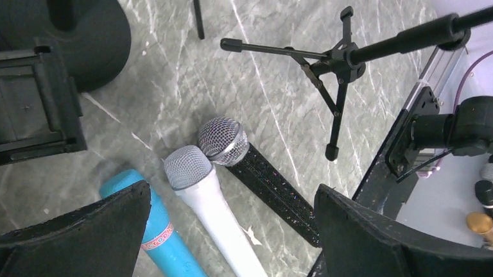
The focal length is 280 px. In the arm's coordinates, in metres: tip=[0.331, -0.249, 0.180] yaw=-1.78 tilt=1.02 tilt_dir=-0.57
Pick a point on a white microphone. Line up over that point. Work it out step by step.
White microphone: pixel (190, 170)
Spot straight below the gripper: (167, 177)
Offset right in the picture ≈ 0.018 m
Offset up in the picture ≈ 0.008 m
Picture right, in the arm's axes = (cos(yaw), sin(yaw)) = (cos(-1.78), sin(-1.78)) = (-0.208, -0.978)
Picture up, in the arm's axes = (-sin(yaw), cos(yaw)) = (0.978, -0.208)
Move = offset right × picture right + offset up × picture up = 0.018 × (-0.208, -0.978) + 0.008 × (0.978, -0.208) = (0.004, -0.019) m
Target = tip + move = (0.331, -0.249) + (0.004, -0.019) = (0.335, -0.268) m
Distance to move = √(0.004² + (-0.019)²) = 0.019 m
Lined up to begin with (within 0.02 m)? 0.019 < 0.02, so yes
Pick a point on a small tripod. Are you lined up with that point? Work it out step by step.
Small tripod: pixel (445, 32)
Spot straight below the gripper: (167, 177)
Offset right in the picture ≈ 0.155 m
Offset up in the picture ≈ 0.111 m
Picture right, in the arm's axes = (cos(yaw), sin(yaw)) = (cos(-1.78), sin(-1.78)) = (-0.208, -0.978)
Picture up, in the arm's axes = (-sin(yaw), cos(yaw)) = (0.978, -0.208)
Move = offset right × picture right + offset up × picture up = 0.155 × (-0.208, -0.978) + 0.111 × (0.978, -0.208) = (0.076, -0.175) m
Target = tip + move = (0.331, -0.249) + (0.076, -0.175) = (0.407, -0.424) m
Distance to move = √(0.076² + (-0.175)²) = 0.191 m
Lined up (within 0.02 m)? 0.191 ≥ 0.02, so no
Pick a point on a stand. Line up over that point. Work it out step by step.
Stand: pixel (86, 25)
Spot straight below the gripper: (167, 177)
Offset right in the picture ≈ -0.072 m
Offset up in the picture ≈ 0.134 m
Picture right, in the arm's axes = (cos(yaw), sin(yaw)) = (cos(-1.78), sin(-1.78)) = (-0.208, -0.978)
Picture up, in the arm's axes = (-sin(yaw), cos(yaw)) = (0.978, -0.208)
Move = offset right × picture right + offset up × picture up = -0.072 × (-0.208, -0.978) + 0.134 × (0.978, -0.208) = (0.146, 0.043) m
Target = tip + move = (0.331, -0.249) + (0.146, 0.043) = (0.477, -0.206) m
Distance to move = √(0.146² + 0.043²) = 0.152 m
Lined up to begin with (within 0.02 m)? 0.152 ≥ 0.02, so no
